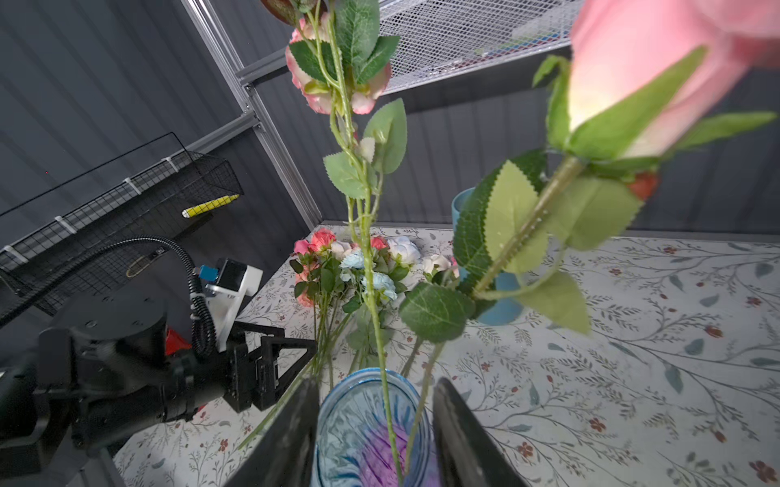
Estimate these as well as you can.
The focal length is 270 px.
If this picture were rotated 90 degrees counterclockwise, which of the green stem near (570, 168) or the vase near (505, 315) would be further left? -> the green stem
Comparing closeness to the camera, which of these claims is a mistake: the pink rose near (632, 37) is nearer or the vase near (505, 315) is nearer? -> the vase is nearer
